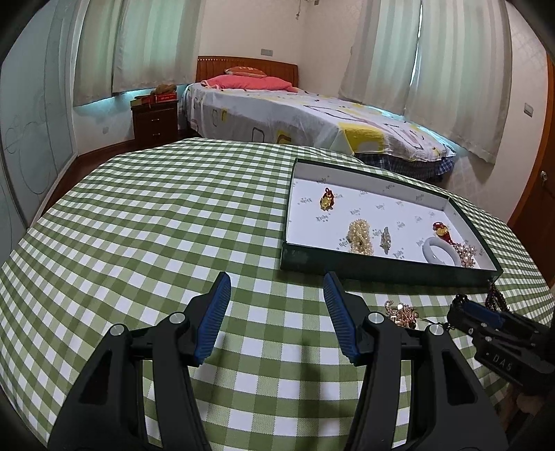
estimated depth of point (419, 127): 54.6in
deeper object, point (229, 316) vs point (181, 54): point (181, 54)
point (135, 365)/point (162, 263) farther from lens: point (162, 263)
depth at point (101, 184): 11.2in
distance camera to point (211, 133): 51.8in
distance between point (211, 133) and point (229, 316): 55.5in
